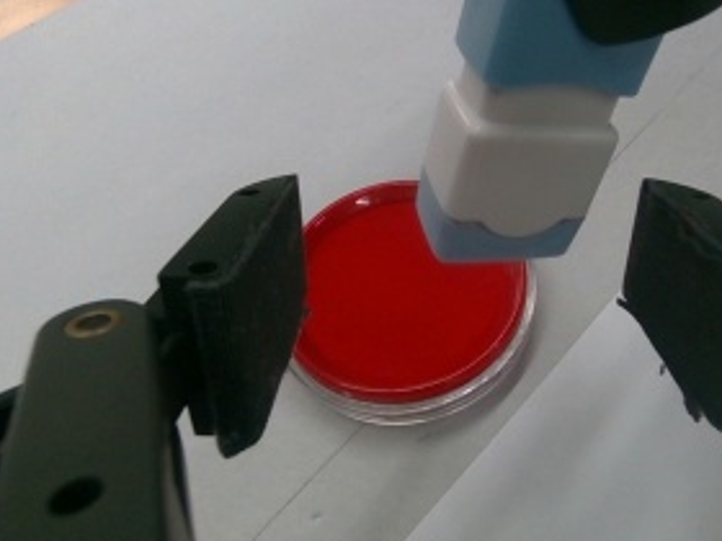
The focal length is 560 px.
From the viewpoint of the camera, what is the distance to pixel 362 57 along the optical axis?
0.820 ft

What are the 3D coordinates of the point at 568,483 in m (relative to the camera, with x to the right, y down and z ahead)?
(0.053, 0.054, 0.136)

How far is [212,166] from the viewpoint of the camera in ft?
0.750

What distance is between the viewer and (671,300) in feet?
0.271

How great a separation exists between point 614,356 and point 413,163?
0.100 m

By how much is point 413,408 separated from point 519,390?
31 mm

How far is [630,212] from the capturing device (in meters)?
0.178

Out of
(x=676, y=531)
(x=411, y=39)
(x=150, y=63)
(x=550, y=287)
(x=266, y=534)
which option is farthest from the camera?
(x=150, y=63)

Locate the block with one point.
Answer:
(522, 155)

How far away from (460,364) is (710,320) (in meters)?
0.076

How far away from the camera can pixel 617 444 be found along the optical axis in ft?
0.455

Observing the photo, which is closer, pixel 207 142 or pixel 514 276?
pixel 514 276

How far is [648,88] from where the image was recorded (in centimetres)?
20.7

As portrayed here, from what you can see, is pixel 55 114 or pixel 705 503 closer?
pixel 705 503

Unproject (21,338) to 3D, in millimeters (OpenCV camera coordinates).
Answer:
(-111, 23, 199)

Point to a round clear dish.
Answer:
(400, 302)

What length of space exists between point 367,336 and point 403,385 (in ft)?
0.061

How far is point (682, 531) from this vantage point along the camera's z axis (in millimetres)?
125

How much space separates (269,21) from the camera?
0.280m
